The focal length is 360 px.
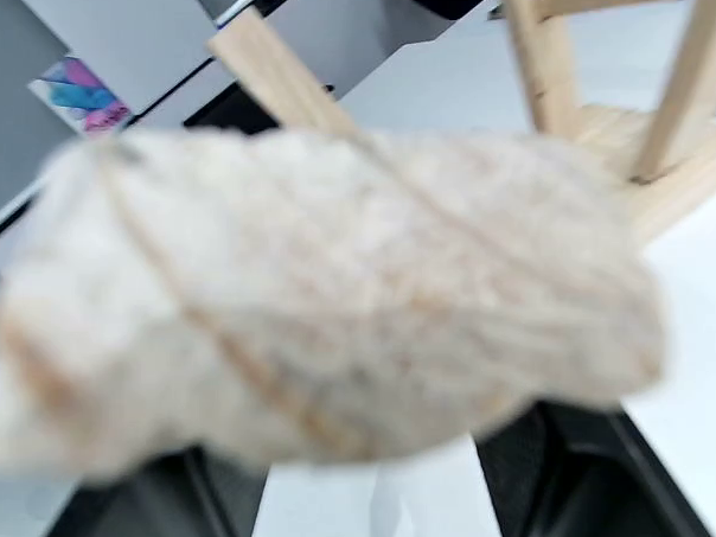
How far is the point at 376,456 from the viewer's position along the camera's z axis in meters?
0.060

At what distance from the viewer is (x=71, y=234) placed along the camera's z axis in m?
0.070

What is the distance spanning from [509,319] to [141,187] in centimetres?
7.7

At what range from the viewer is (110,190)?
0.075 metres

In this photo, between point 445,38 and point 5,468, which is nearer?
point 5,468

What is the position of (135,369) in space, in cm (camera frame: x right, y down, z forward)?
(-3.7, 1.7, 5.9)

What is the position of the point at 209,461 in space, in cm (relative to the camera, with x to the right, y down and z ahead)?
(-2.6, 3.4, 6.2)

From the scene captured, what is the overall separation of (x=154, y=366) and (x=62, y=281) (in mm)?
24

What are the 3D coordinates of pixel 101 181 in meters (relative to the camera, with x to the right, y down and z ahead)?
(-0.053, -0.018, 0.076)

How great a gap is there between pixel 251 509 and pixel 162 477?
27 millimetres

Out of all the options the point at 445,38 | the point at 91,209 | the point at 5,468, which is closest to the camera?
the point at 5,468

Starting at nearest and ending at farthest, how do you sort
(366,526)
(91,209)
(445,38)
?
(91,209), (366,526), (445,38)

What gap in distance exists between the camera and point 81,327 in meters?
0.061

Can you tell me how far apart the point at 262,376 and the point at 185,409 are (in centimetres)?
1.3

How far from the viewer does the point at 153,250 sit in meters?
0.068

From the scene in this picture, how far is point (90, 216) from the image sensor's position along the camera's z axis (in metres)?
0.072

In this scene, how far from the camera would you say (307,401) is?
2.41 inches

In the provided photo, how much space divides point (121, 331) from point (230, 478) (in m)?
0.033

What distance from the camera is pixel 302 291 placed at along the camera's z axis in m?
0.065

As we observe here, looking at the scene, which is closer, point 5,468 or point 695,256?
point 5,468

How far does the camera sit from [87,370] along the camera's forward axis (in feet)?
0.187

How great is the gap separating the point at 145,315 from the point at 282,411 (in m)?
0.029

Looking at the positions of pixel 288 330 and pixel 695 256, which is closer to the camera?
pixel 288 330
